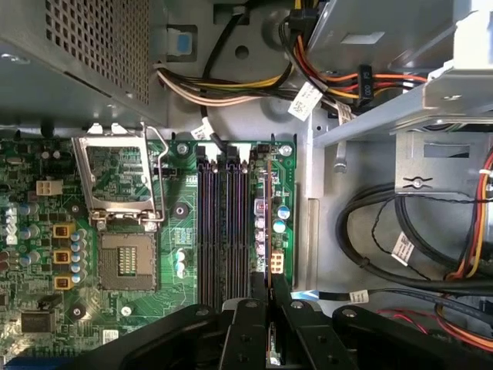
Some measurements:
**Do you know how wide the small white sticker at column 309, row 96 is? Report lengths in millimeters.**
13 mm.

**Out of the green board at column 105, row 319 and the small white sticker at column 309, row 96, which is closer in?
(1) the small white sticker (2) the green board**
1

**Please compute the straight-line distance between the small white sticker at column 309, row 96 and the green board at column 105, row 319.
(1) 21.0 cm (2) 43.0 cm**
1

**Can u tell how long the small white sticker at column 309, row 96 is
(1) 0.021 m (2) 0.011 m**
1

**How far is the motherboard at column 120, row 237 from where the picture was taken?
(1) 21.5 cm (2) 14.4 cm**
1

